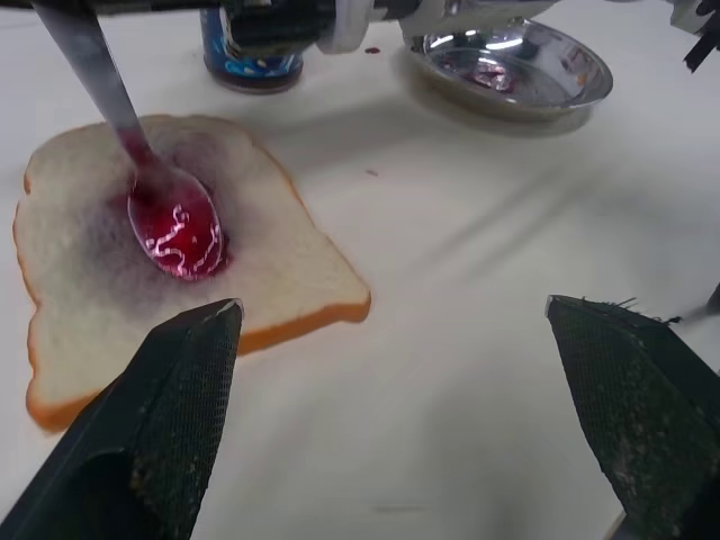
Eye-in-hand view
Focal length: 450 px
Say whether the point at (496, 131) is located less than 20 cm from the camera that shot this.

No

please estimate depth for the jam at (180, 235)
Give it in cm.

~15.4 cm

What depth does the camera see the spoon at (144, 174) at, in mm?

~168 mm

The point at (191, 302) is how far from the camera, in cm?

~15.1 cm

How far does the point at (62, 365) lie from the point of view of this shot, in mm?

~131 mm

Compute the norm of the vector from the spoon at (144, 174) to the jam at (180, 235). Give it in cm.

~3.4 cm

